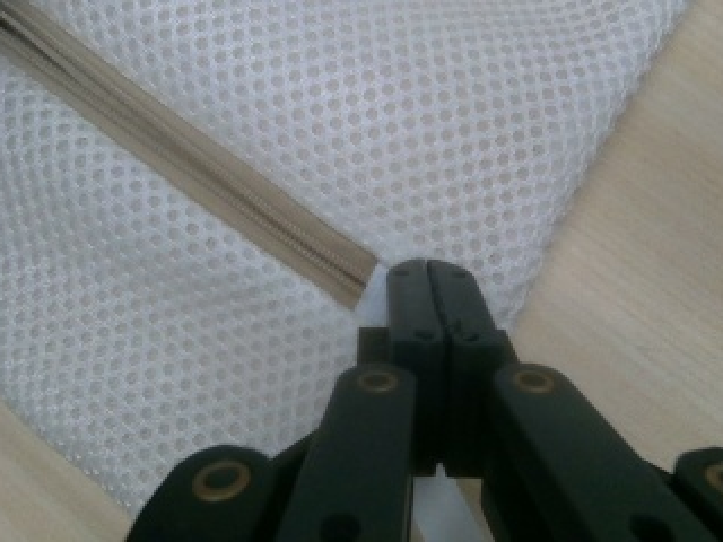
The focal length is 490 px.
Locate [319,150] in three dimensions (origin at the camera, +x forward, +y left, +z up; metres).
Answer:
(0.105, 0.009, 0.026)

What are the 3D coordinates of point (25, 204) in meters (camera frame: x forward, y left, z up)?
(0.108, 0.072, 0.014)

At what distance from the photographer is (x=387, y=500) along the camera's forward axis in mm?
47

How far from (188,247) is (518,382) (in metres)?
0.070

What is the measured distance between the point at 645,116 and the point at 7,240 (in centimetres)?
14.8

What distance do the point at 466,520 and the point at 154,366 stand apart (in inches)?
2.63

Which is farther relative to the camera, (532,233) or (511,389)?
(532,233)

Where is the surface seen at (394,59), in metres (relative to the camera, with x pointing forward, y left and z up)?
(0.107, -0.007, 0.046)

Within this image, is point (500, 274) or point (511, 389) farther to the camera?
point (500, 274)

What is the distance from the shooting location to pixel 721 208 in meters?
0.111

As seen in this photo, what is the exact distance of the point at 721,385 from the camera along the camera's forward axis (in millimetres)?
105

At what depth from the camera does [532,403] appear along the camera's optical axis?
0.059 metres

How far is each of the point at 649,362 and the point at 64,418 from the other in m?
0.126

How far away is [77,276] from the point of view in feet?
0.347

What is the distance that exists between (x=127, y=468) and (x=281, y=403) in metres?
0.033

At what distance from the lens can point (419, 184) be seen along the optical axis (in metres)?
0.102

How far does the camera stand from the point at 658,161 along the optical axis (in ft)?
0.374

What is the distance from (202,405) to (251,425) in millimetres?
11

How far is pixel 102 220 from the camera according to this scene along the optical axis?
0.104m

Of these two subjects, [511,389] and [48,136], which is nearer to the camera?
[511,389]

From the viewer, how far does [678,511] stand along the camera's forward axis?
4.4 cm
